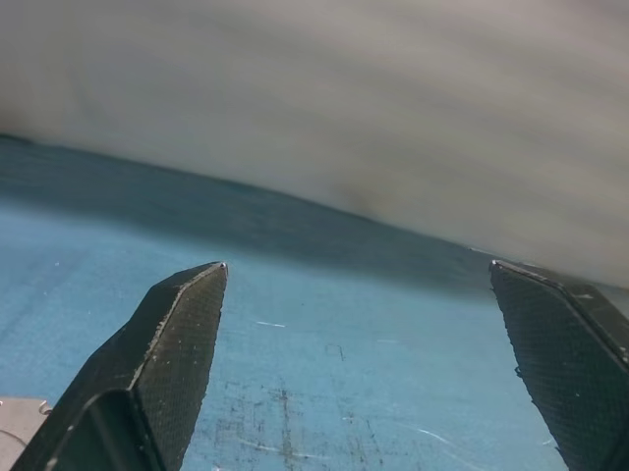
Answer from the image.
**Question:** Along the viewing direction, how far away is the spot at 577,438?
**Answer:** The distance between the lens and the spot at 577,438 is 71 millimetres.

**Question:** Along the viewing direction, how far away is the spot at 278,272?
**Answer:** The distance between the lens and the spot at 278,272 is 405 millimetres.

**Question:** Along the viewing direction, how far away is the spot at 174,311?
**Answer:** The distance between the lens and the spot at 174,311 is 74 millimetres.

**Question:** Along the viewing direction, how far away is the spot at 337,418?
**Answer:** The distance between the lens and the spot at 337,418 is 257 millimetres.

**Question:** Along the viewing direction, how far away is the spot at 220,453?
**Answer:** The distance between the lens and the spot at 220,453 is 208 millimetres.

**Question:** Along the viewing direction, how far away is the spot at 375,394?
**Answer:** The distance between the lens and the spot at 375,394 is 289 millimetres.

